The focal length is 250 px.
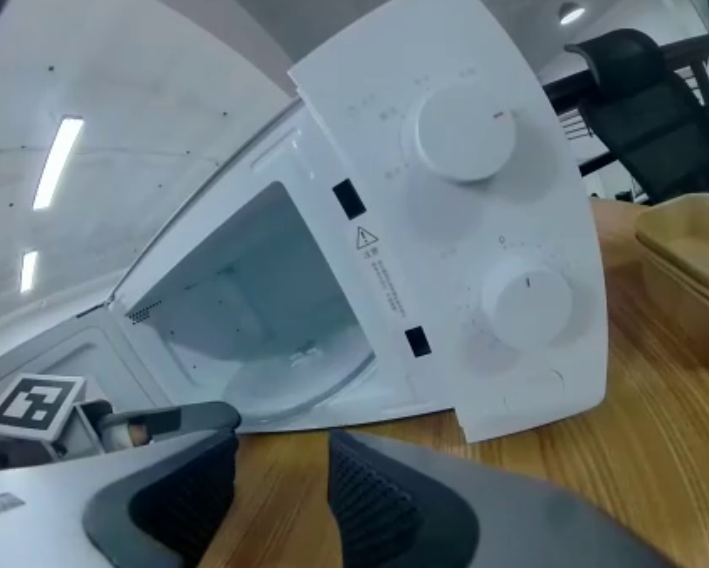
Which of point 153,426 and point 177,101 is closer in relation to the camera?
point 153,426

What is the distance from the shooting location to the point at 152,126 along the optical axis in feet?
7.579

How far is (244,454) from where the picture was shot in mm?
239

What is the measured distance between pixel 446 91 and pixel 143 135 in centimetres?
395.3

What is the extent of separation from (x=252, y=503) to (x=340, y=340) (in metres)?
0.214

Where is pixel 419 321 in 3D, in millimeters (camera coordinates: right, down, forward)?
(43, 24, 169)

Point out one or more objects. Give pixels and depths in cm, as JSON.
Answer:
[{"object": "turntable plate", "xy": [296, 378], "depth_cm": 27.9}]

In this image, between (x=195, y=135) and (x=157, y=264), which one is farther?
(x=195, y=135)

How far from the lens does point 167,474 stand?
47mm

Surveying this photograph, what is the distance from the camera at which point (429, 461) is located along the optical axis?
7.6cm

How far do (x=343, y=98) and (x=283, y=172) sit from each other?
0.210 feet

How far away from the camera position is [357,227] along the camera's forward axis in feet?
0.514

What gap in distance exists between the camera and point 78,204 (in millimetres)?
2190

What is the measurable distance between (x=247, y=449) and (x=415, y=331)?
0.244 meters

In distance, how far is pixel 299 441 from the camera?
0.238 m

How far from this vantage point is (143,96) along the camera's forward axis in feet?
6.094

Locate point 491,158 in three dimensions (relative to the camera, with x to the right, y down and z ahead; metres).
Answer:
(0.053, -0.047, 0.092)

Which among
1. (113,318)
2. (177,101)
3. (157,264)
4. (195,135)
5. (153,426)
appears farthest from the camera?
(195,135)
